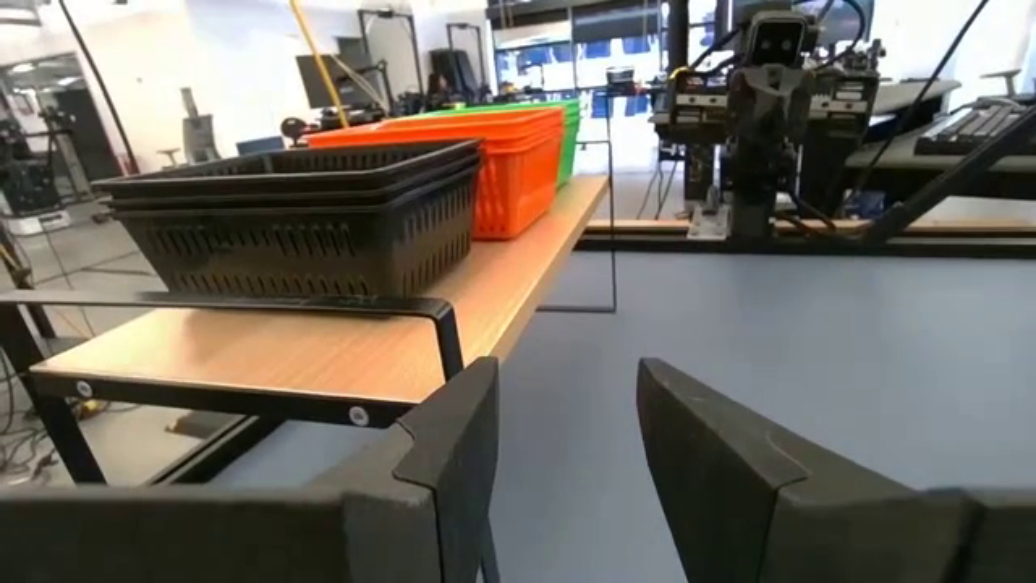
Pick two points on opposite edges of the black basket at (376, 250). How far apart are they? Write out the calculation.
True span: about 15.5 cm
Edge pixels: (156, 268), (471, 223)
Span in the image = sqrt((471 - 156)^2 + (268 - 223)^2) = 318 px
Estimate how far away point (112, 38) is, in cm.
456.8
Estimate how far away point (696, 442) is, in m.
0.08
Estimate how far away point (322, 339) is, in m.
0.22
